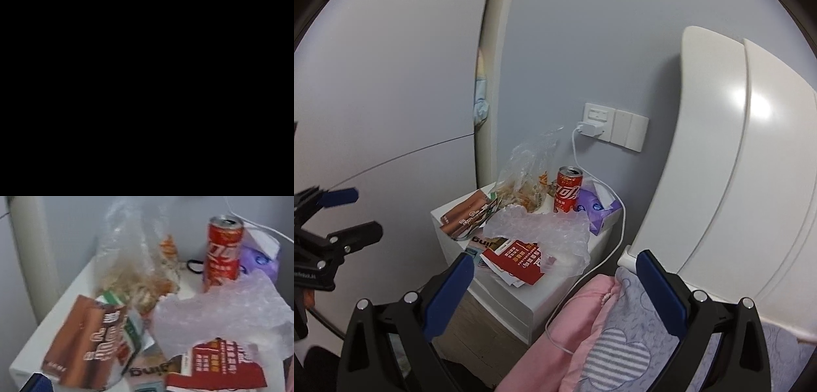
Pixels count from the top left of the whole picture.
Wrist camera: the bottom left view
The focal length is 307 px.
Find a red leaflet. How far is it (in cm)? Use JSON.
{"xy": [216, 366], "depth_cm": 39.3}
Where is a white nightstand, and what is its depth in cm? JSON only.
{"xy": [50, 338], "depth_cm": 44.1}
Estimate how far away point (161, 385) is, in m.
0.369
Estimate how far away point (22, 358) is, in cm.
40.2
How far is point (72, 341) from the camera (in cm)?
41.5
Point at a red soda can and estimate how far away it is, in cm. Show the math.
Pixel: (223, 255)
Edges: (220, 285), (227, 215)
Size in pixels = sqrt((227 - 220)^2 + (285 - 215)^2) = 70 px
True size ≈ 10.9 cm
Depth = focal length * true size / size in pixels = 307 * 10.9 / 70 = 47.8 cm
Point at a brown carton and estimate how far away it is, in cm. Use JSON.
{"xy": [87, 344], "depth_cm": 41.0}
